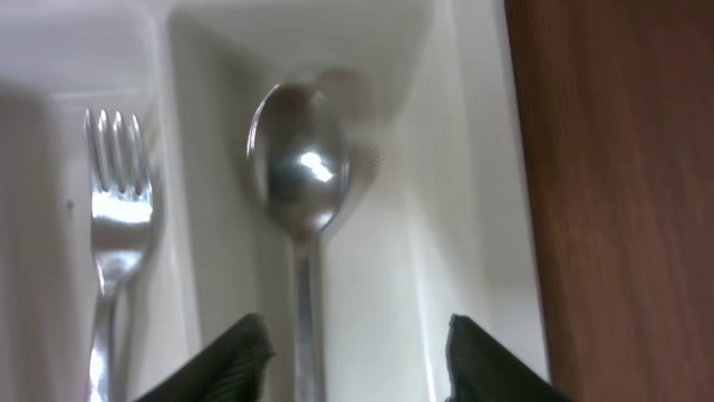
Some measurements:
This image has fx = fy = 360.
1. Which side of the frame, left or right, would you cut away to lose the fork at column 117, row 225 while keeping the metal spoon at column 299, row 168?
left
2. Is it wrong to say the fork at column 117, row 225 isn't to the right of the metal spoon at column 299, row 168?
no
